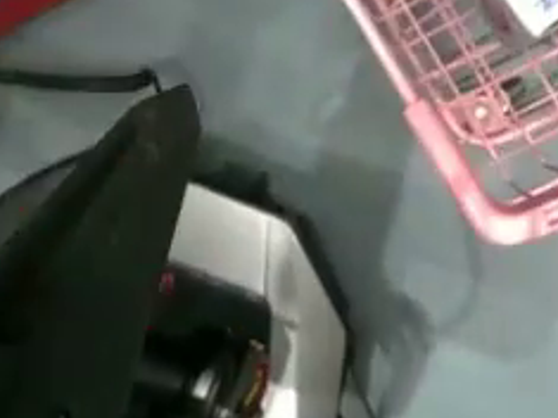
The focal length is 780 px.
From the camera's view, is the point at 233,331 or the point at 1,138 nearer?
the point at 233,331

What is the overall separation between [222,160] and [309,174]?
12.8 cm

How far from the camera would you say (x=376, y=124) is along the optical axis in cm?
106.9

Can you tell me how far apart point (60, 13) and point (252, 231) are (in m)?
0.494

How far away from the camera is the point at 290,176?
1.115 m

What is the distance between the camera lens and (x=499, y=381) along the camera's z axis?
1.073 meters

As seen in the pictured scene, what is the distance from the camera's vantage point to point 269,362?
92.4 centimetres

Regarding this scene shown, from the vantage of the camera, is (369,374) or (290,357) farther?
(369,374)

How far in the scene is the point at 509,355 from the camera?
106.2cm

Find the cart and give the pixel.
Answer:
(485,188)

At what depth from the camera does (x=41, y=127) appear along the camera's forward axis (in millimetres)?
1195

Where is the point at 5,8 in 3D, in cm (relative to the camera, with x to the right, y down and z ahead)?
(-36.0, -27.0, 111.2)

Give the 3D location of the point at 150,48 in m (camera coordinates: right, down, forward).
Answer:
(-0.179, -0.227, 1.142)

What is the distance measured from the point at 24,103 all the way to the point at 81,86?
17.6cm

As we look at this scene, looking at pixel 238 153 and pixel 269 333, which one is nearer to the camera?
pixel 269 333

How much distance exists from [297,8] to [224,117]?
0.186m

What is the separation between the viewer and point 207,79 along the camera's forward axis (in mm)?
1127

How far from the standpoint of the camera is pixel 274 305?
90.0 centimetres
